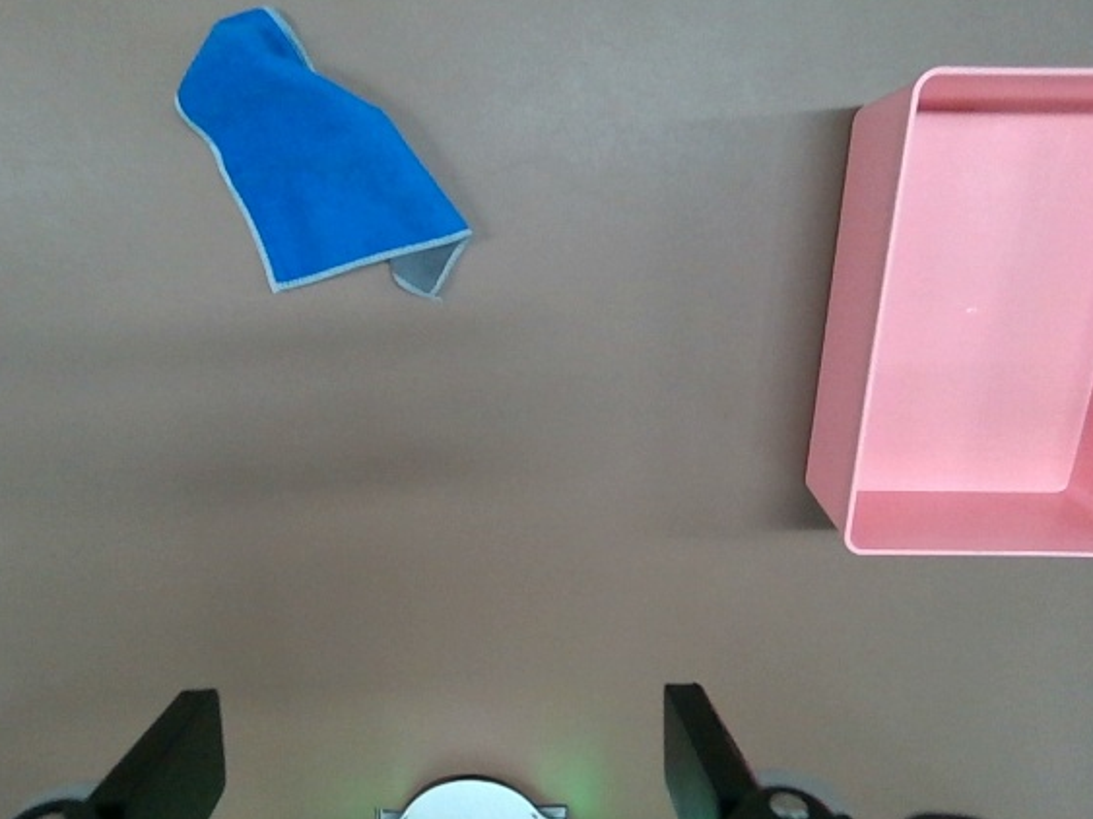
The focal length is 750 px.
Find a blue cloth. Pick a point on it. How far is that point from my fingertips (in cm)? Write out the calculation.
Where the fingertips would meet: at (446, 697), depth: about 16.4 cm
Blue cloth: at (323, 181), depth: about 55.7 cm
Forward = object depth - fingertip depth = 55.7 - 16.4 = 39.3 cm
Right of the fingertips: about -11.7 cm
Down from the fingertips: about -24.0 cm
Straight-line distance = sqrt(forward^2 + right^2 + down^2) = sqrt(39.3^2 + (-11.7)^2 + (-24.0)^2) = 47.5 cm
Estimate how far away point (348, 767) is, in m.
0.723
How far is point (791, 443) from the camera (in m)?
0.618
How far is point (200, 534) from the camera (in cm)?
65.2
